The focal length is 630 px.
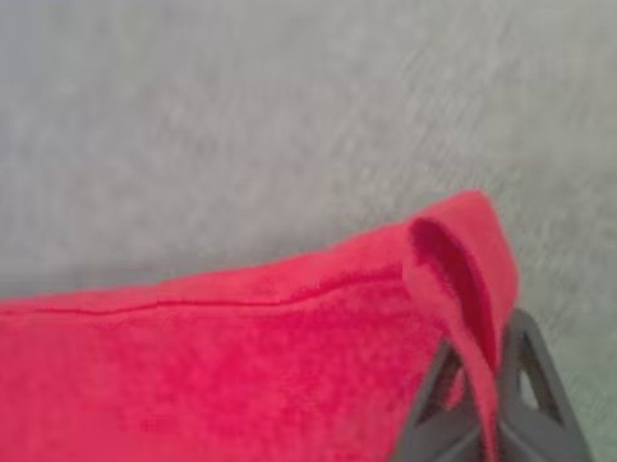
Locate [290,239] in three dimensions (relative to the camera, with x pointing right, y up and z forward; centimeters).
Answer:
(-0.4, -0.2, 17.6)

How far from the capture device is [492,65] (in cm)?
17.4

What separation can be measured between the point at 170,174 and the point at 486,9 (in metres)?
0.10

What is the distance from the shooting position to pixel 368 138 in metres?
0.18

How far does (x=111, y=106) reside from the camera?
0.22 m

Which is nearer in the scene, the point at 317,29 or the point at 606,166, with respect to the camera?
the point at 606,166

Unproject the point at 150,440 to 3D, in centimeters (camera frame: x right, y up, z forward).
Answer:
(-3.3, -4.6, 14.8)

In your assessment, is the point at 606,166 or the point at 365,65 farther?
the point at 365,65

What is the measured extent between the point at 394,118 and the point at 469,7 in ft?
0.14

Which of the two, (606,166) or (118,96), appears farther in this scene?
(118,96)

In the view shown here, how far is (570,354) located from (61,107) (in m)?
0.18

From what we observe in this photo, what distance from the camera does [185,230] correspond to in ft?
0.63

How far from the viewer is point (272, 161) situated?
18.9cm

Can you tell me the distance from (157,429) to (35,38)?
15.9 cm

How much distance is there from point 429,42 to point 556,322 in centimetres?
9.2

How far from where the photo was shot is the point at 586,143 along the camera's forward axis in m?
0.15

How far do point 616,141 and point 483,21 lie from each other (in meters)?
0.06

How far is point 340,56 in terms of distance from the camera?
0.640 feet

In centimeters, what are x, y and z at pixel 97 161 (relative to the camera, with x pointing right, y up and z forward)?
(-6.1, 2.1, 21.4)

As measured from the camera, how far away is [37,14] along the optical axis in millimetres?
254

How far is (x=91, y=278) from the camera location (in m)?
0.20
